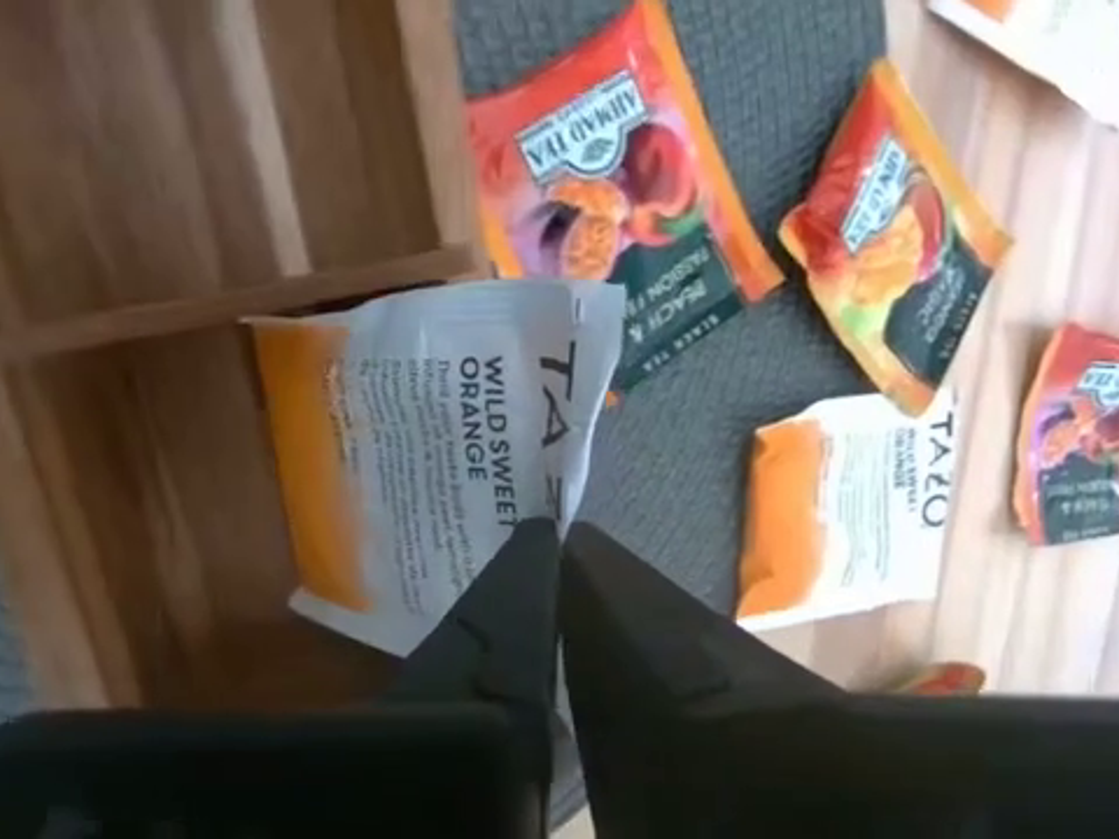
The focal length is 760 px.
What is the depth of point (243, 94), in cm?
14.0
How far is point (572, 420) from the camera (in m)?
0.106
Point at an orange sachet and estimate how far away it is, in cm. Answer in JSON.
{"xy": [1103, 381], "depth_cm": 24.5}
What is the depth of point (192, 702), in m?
0.153
